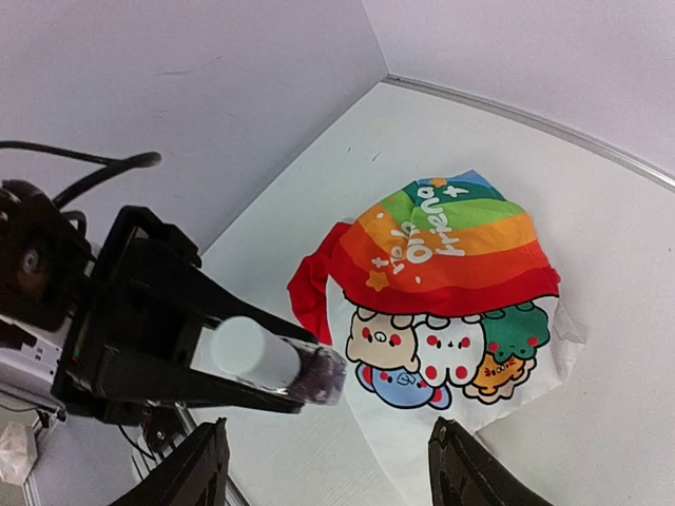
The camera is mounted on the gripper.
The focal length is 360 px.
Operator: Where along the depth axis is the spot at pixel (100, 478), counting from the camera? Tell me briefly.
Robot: From the lens, the spot at pixel (100, 478) is about 47.5 cm away.
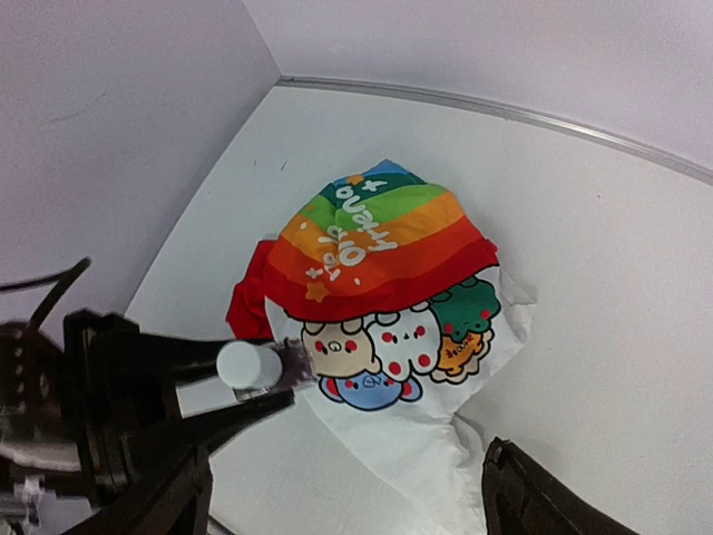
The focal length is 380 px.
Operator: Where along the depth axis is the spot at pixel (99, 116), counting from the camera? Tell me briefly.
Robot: From the lens, the spot at pixel (99, 116) is about 46.4 cm away.
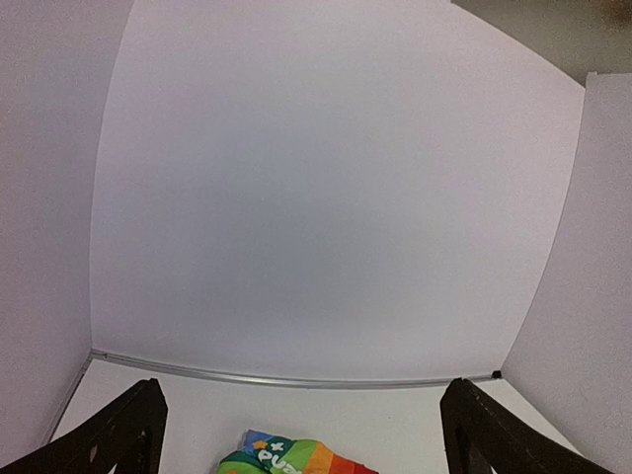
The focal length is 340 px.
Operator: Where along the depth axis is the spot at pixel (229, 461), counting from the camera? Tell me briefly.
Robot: From the lens, the spot at pixel (229, 461) is about 38.8 cm away.
